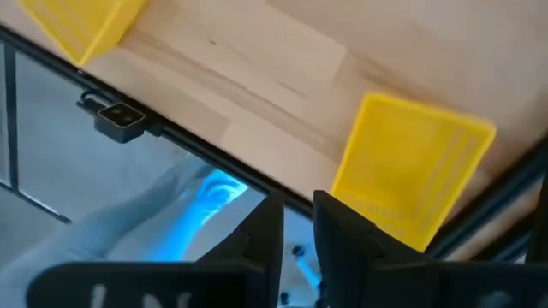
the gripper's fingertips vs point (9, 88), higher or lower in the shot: Lower.
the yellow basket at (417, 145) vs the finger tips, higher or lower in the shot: Higher.
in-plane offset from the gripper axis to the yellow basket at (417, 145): Right by 147 mm, down by 42 mm.
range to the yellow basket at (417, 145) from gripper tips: 245 mm.
